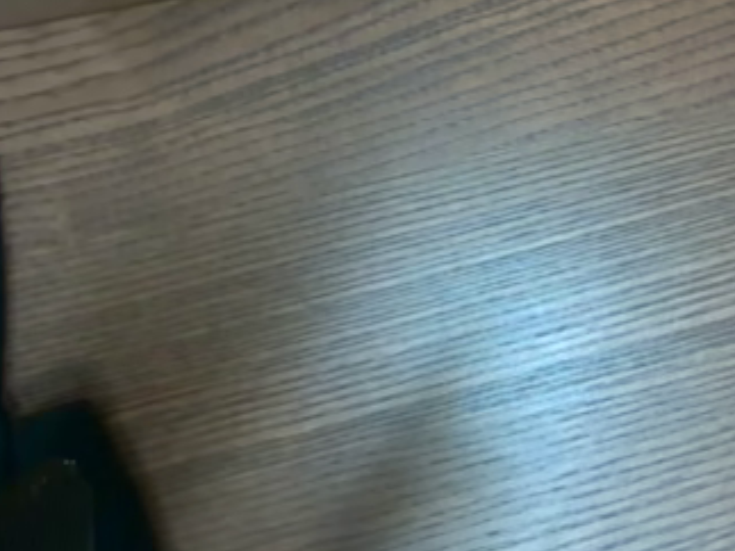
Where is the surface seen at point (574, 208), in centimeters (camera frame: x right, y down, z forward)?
(7.8, -2.5, 27.0)

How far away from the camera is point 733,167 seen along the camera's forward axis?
0.271 metres

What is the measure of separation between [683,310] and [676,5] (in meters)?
0.122

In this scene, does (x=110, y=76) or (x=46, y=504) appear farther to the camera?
(x=110, y=76)

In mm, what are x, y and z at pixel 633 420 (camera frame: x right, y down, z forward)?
(97, 52, 261)

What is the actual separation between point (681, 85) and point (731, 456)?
0.142 metres

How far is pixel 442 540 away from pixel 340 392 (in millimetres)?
62

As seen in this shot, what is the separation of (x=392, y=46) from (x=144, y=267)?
121 millimetres

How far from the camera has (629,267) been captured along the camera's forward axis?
267 millimetres

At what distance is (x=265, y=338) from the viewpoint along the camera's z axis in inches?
10.47

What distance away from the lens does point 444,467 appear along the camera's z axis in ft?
0.854

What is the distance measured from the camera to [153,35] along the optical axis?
27.8 centimetres

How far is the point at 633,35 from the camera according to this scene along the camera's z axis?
0.277m

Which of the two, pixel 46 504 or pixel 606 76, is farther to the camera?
pixel 606 76

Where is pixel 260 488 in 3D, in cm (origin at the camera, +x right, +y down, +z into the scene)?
(-3.6, 7.2, 26.0)

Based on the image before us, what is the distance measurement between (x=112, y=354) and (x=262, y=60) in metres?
0.118

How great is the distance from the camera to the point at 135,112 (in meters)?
0.275

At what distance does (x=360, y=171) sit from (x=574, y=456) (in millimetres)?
128

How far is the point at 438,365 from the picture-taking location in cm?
26.4

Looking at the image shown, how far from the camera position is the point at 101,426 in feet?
0.855
